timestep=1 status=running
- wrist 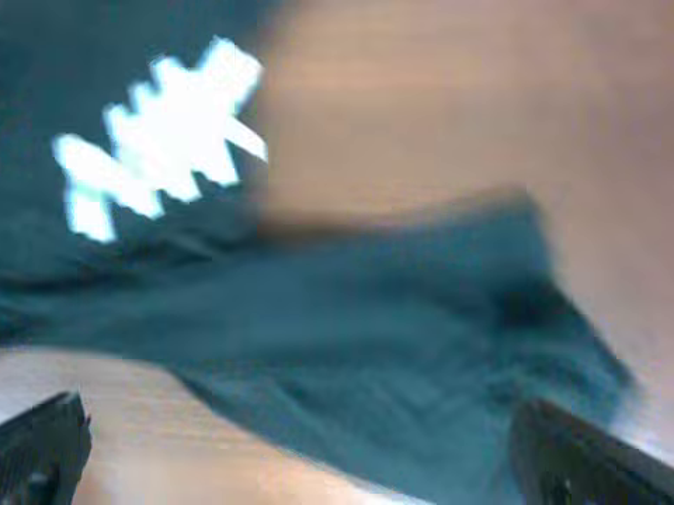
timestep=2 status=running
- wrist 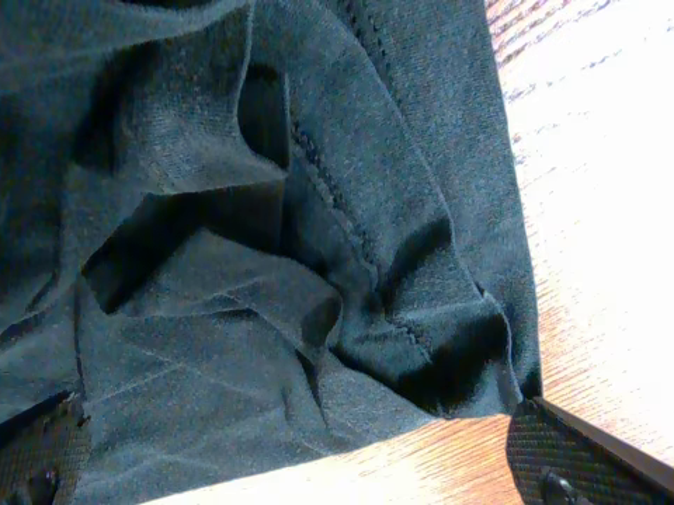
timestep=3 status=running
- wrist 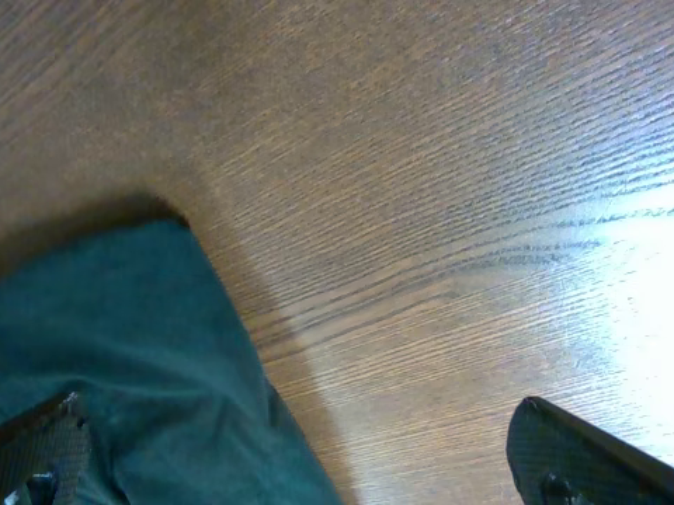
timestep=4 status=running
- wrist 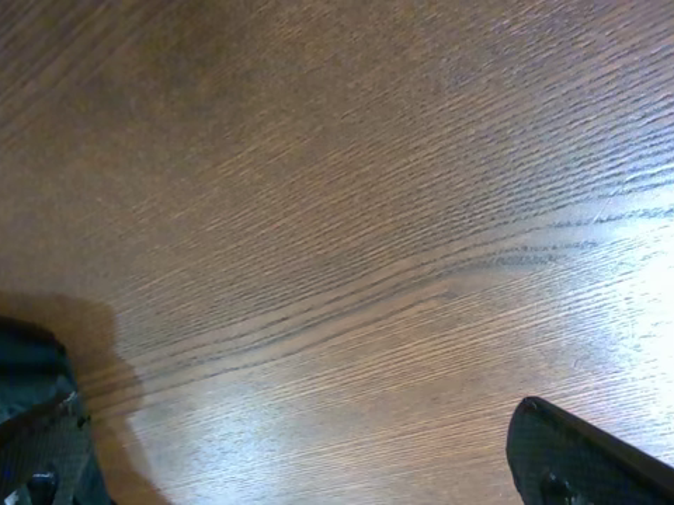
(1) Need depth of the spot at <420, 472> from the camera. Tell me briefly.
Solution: About 27.0 cm from the camera.
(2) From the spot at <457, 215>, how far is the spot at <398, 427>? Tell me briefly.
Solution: Around 12.8 cm, point to point.
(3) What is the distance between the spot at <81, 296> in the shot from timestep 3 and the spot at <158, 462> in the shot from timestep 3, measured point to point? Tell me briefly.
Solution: Best guess: 12.3 cm.
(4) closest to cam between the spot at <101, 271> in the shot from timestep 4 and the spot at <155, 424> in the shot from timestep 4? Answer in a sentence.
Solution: The spot at <101, 271> in the shot from timestep 4 is closer to the camera.
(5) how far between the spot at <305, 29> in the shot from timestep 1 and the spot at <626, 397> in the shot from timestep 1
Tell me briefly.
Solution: Around 37.2 cm.
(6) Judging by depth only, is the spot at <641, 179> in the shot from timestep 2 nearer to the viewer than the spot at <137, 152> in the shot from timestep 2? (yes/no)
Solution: No.
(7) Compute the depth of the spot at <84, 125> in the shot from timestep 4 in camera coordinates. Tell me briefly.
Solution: Around 20.9 cm.
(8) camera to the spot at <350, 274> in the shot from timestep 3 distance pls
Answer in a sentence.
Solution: The spot at <350, 274> in the shot from timestep 3 sits about 22.3 cm away.
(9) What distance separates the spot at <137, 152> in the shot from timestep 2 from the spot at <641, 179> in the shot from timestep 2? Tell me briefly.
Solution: Somewhere around 11.8 cm.
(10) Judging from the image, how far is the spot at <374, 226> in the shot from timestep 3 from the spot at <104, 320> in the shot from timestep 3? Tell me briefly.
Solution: Estimated: 16.1 cm.
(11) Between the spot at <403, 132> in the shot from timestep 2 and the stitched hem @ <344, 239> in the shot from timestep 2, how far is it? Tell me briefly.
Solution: Around 2.8 cm.
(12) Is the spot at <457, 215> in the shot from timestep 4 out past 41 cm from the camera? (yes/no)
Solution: No.
